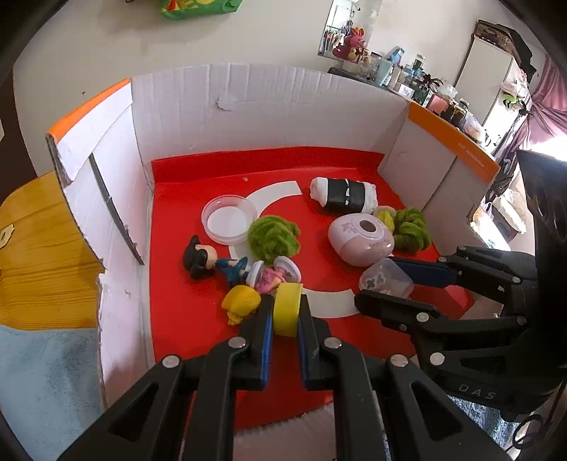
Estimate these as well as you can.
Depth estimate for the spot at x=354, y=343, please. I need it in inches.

Somewhere near 4.9in.

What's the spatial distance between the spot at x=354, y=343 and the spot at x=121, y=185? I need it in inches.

It's about 7.1in.

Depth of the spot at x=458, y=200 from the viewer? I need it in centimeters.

Depth: 16.3cm.

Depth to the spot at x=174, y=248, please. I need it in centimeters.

It's roughly 14.6cm from the lens.

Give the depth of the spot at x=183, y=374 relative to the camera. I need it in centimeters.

I'd say 6.1cm.

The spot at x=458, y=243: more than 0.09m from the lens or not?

Yes.

